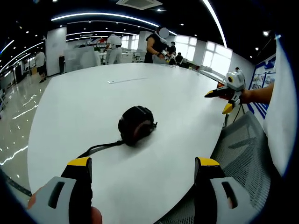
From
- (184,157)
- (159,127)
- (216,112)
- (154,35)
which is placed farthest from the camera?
(154,35)

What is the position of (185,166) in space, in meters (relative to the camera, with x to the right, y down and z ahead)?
(0.096, 0.137, 0.214)

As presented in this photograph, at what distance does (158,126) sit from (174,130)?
56 millimetres

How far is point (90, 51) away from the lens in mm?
916

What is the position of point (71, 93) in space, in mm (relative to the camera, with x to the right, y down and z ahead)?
(-409, -104, 405)

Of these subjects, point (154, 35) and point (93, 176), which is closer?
point (93, 176)

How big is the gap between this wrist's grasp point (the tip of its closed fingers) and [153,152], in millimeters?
128

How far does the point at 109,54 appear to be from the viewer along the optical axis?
2222mm

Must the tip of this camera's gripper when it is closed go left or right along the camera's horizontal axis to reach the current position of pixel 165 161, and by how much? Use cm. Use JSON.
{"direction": "right", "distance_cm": 4.0}

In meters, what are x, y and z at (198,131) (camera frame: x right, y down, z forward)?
(0.183, 0.068, 0.320)

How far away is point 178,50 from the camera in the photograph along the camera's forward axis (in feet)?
17.311

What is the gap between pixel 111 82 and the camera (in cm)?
56.7

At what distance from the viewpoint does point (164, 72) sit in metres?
1.022

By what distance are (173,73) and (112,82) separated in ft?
2.541

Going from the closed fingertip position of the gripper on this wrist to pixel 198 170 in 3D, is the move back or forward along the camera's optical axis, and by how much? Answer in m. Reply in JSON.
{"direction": "back", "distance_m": 0.038}

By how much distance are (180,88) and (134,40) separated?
23.223 ft

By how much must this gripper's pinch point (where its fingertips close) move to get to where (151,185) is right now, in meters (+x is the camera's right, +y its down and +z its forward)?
(0.005, 0.097, 0.053)

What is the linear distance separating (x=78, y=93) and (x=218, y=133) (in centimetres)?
68.1

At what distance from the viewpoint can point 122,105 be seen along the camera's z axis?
1.249 feet

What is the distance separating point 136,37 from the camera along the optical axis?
542.5cm

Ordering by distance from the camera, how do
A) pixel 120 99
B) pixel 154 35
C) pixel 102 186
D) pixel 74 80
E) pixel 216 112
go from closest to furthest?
1. pixel 102 186
2. pixel 120 99
3. pixel 216 112
4. pixel 74 80
5. pixel 154 35

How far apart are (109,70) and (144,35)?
649.1 centimetres

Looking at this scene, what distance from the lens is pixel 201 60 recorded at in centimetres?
457.5

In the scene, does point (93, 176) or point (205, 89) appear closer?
point (93, 176)

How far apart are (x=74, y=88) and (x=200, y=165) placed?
2.113 ft

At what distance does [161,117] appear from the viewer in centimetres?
35.4
